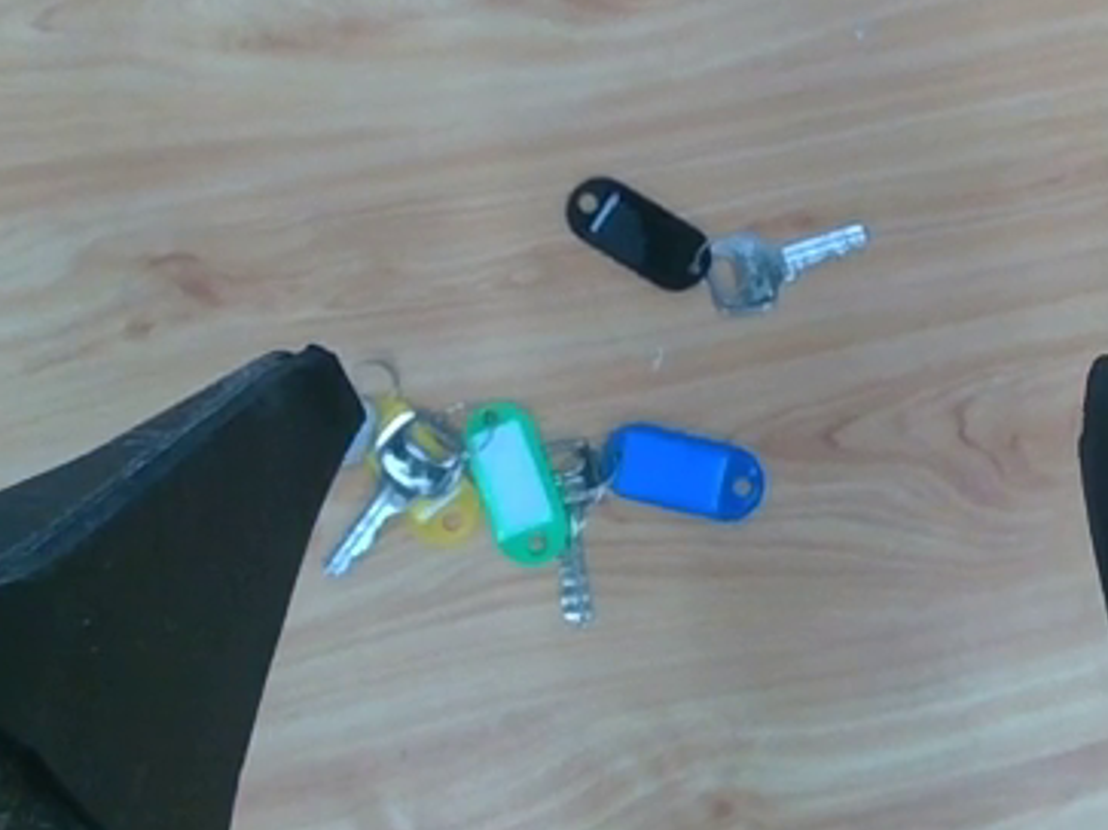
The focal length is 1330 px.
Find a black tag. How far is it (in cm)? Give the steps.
Location: (618, 221)
Opposite edges: (571, 193), (704, 273)
Span in the image = sqrt((704 - 571)**2 + (273 - 193)**2) = 155 px
True span ~ 4.9 cm
Depth = focal length * true span / span in the image = 1330 * 4.9 / 155 = 42.0 cm
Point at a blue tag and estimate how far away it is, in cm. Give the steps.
Location: (691, 474)
Opposite edges: (606, 454), (763, 491)
Span in the image = sqrt((763 - 606)**2 + (491 - 454)**2) = 161 px
True span ~ 4.8 cm
Depth = focal length * true span / span in the image = 1330 * 4.8 / 161 = 39.7 cm
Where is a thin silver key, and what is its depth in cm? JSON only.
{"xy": [755, 267], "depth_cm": 40.9}
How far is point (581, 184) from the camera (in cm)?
41.1
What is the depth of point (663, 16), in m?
0.429
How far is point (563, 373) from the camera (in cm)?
39.8
